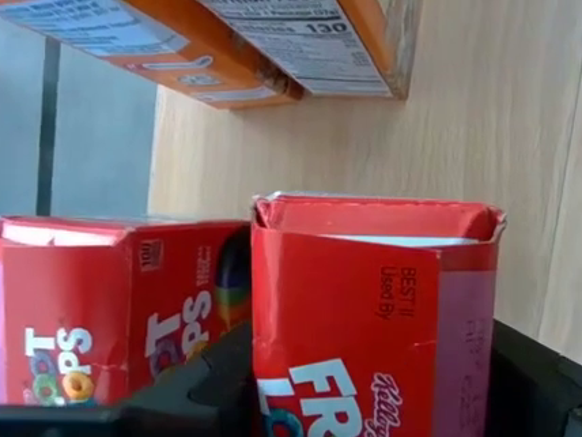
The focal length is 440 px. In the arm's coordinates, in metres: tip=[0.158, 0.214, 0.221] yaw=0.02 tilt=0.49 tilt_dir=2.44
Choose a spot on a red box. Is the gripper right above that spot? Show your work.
Red box: pixel (374, 267)
Where the gripper would land: (371, 320)
Offset right in the picture ~ 0.013 m
Offset up in the picture ~ 0.017 m
Picture right, in the arm's axes = (cos(yaw), sin(yaw)) = (cos(0.02), sin(0.02)) = (1.000, 0.020)
Picture up, in the arm's axes = (-sin(yaw), cos(yaw)) = (-0.020, 1.000)
Move = offset right * picture right + offset up * picture up = 0.013 * (1.000, 0.020) + 0.017 * (-0.020, 1.000) = (0.013, 0.017) m
New position = tip + move = (0.158, 0.214) + (0.013, 0.017) = (0.171, 0.231) m
Length of the move = sqrt(0.013**2 + 0.017**2) = 0.021 m
Lined up (within 0.02 m)? 0.021 >= 0.02, so no
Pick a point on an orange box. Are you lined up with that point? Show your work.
Orange box: pixel (151, 33)
Where the gripper would land: (371, 320)
Offset right in the picture ~ -0.059 m
Offset up in the picture ~ 0.076 m
Picture right, in the arm's axes = (cos(yaw), sin(yaw)) = (cos(0.02), sin(0.02)) = (1.000, 0.020)
Picture up, in the arm's axes = (-sin(yaw), cos(yaw)) = (-0.020, 1.000)
Move = offset right * picture right + offset up * picture up = -0.059 * (1.000, 0.020) + 0.076 * (-0.020, 1.000) = (-0.061, 0.075) m
New position = tip + move = (0.158, 0.214) + (-0.061, 0.075) = (0.097, 0.289) m
Length of the move = sqrt((-0.061)**2 + 0.075**2) = 0.097 m
Lined up (within 0.02 m)? 0.097 >= 0.02, so no
